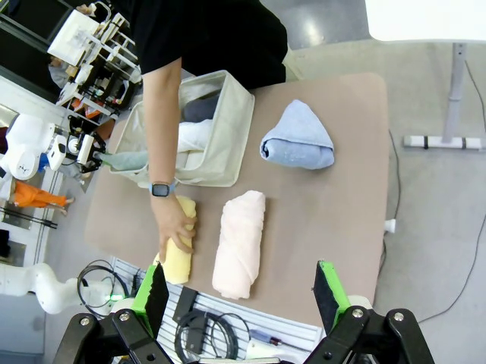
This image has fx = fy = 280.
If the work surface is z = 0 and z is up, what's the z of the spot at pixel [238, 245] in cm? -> 7.1 cm
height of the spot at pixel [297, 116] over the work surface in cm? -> 6.8 cm
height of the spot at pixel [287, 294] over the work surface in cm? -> 0.0 cm
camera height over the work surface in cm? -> 56.1 cm
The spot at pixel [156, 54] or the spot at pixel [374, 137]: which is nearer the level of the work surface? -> The spot at pixel [374, 137]
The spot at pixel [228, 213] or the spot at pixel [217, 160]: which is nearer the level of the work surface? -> The spot at pixel [228, 213]
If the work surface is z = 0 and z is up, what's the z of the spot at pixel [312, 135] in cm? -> 7.9 cm
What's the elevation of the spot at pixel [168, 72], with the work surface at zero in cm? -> 28.8 cm
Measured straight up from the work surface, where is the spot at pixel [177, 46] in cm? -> 31.2 cm
